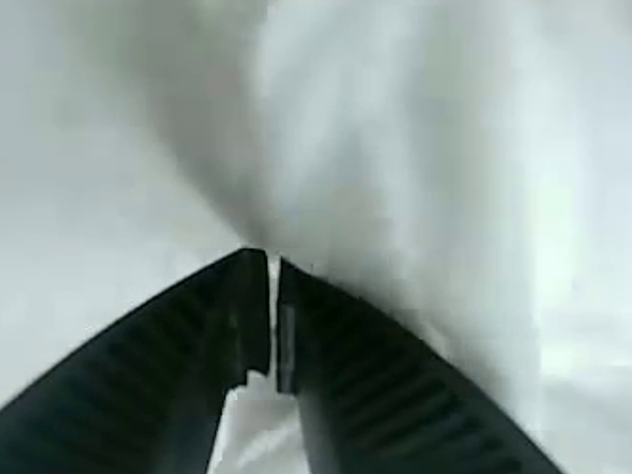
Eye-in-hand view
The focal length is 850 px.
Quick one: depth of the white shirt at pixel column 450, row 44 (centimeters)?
Around 11.4 cm.
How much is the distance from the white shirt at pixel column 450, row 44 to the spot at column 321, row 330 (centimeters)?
Around 4.2 cm.
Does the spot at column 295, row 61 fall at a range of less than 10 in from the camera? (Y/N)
Y.
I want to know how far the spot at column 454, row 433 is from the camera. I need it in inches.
Around 3.8 in.
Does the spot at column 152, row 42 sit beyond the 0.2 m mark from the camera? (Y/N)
N.
